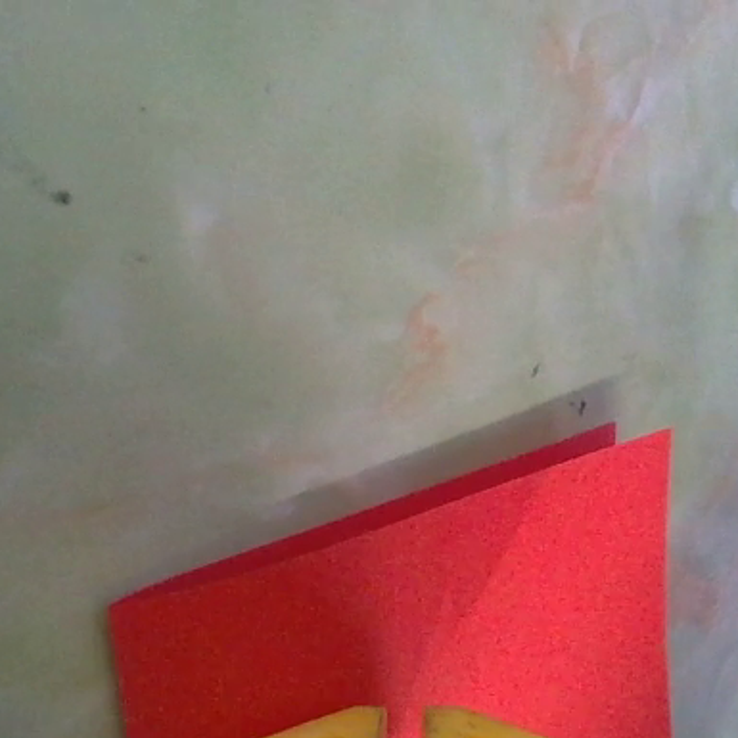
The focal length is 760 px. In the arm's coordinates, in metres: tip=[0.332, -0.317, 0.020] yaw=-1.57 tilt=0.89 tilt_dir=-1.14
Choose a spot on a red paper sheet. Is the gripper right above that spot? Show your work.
Red paper sheet: at (499, 593)
Going straight down, the gripper lands at: (389, 688)
Gap right in the picture ≈ 0.023 m
Gap up in the picture ≈ 0.006 m
Picture right, in the arm's axes = (cos(yaw), sin(yaw)) = (cos(-1.57), sin(-1.57)) = (0.001, -1.000)
Picture up, in the arm's axes = (-sin(yaw), cos(yaw)) = (1.000, 0.001)
Move = gap right · picture right + gap up · picture up = 0.023 · (0.001, -1.000) + 0.006 · (1.000, 0.001) = (0.006, -0.023) m
Target = tip + move = (0.332, -0.317) + (0.006, -0.023) = (0.338, -0.340) m
Distance to move = √(0.006² + (-0.023)²) = 0.024 m
Lined up (within 0.02 m)? 0.024 ≥ 0.02, so no
